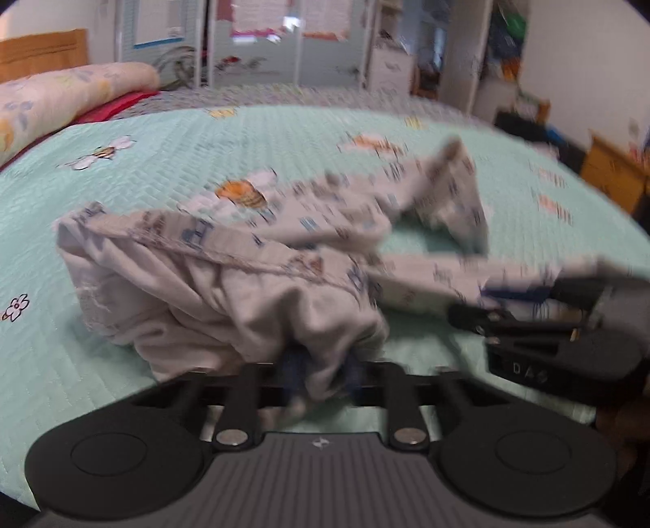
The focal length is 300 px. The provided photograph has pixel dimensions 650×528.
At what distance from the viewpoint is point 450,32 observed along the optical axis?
2.26 m

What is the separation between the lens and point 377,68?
2042 millimetres

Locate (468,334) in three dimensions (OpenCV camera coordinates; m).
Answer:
(0.113, 0.045, 0.209)

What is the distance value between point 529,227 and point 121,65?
154.0 cm

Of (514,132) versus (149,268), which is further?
(514,132)

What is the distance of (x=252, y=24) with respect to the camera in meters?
1.65

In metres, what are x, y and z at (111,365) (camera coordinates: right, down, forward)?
(-0.137, 0.059, 0.157)

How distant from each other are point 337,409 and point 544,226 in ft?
1.46

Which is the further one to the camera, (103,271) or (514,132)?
(514,132)

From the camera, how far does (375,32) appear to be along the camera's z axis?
1.85 m

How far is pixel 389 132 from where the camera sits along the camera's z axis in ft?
2.20

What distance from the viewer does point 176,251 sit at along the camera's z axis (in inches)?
5.30

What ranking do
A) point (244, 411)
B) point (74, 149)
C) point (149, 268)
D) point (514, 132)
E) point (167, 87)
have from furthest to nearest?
point (167, 87) > point (514, 132) > point (74, 149) > point (149, 268) > point (244, 411)

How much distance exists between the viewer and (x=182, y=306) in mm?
133

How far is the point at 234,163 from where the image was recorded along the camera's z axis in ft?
1.40

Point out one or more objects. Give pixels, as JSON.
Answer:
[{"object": "wooden cabinet", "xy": [613, 171]}]

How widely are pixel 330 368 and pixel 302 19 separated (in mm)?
2556

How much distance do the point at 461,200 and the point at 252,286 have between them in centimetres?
22.6
